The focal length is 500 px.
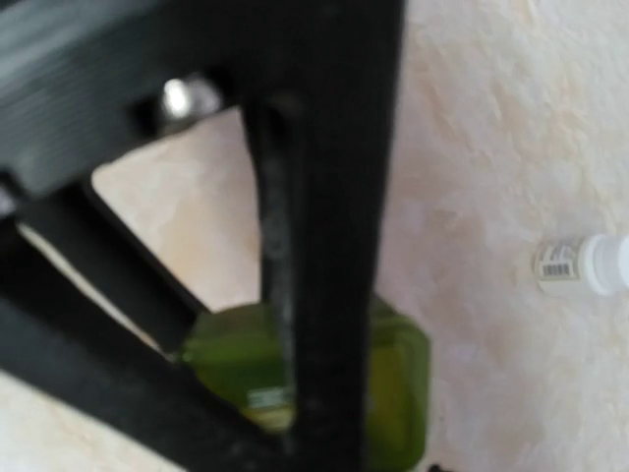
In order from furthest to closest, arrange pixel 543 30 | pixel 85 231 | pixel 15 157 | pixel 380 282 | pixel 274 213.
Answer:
1. pixel 543 30
2. pixel 380 282
3. pixel 85 231
4. pixel 274 213
5. pixel 15 157

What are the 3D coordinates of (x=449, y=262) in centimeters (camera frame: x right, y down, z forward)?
(7.4, 1.3, 25.9)

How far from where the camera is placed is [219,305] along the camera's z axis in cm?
21.5

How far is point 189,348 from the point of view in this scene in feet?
0.238

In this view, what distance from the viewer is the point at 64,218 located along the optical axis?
0.280 feet

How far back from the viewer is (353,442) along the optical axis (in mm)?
69

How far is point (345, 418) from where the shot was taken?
6.7cm

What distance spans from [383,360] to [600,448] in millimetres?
301

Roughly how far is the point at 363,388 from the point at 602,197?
315mm

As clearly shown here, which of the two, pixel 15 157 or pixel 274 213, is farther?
pixel 274 213

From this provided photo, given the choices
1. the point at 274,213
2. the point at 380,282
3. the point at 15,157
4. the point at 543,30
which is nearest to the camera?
the point at 15,157

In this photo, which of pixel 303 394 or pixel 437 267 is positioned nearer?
pixel 303 394

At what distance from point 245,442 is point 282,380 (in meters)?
0.012

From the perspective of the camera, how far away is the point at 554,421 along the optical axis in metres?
0.274

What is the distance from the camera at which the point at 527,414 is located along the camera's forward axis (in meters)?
0.267

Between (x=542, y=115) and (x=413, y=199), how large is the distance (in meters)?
0.119

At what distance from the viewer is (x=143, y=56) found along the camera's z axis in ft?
0.122

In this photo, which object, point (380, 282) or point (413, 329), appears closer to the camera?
point (413, 329)

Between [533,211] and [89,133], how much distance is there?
28.9 centimetres

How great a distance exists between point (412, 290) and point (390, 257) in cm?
2.1

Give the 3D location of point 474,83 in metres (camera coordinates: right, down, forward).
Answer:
(0.097, -0.091, 0.281)

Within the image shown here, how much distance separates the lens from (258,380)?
73mm

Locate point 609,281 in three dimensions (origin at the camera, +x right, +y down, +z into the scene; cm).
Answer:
(15.4, 2.3, 23.4)
